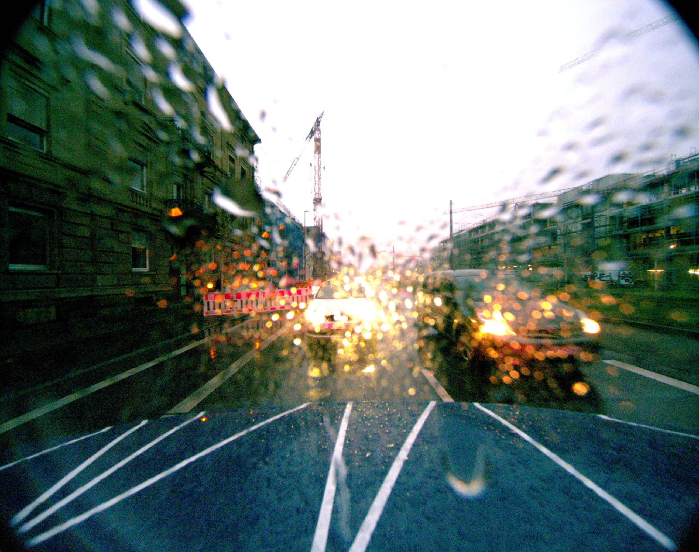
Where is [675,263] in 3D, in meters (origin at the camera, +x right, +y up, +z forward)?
(47.95, 2.24, 36.28)

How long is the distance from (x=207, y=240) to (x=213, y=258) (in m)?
1.97

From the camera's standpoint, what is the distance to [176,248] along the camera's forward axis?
14.1 meters

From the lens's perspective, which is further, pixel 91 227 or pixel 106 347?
pixel 91 227

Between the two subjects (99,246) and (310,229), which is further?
(310,229)

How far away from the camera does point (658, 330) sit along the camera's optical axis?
6200mm

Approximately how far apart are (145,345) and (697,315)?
19106 millimetres

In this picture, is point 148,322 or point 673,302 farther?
point 673,302

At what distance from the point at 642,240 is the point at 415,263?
41.9 meters

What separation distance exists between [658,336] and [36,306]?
16.6 metres

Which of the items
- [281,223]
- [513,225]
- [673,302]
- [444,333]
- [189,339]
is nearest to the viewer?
[444,333]

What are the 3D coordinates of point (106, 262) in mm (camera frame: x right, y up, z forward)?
(-9310, 611, 9344)

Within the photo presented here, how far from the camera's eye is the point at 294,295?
439 inches

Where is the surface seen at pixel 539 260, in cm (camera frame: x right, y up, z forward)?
(4703, 452, 6131)

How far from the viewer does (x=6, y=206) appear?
269 inches

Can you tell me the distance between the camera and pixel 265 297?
10.5 meters

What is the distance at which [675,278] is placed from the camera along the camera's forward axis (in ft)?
119

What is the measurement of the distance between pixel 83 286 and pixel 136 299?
213 centimetres

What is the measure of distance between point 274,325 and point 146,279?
6.35 m

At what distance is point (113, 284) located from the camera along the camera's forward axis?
9610mm

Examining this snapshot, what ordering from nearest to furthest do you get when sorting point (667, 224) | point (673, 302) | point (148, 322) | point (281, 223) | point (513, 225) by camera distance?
point (148, 322) → point (673, 302) → point (281, 223) → point (667, 224) → point (513, 225)

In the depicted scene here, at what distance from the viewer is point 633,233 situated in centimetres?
3953

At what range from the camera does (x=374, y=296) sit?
5733mm
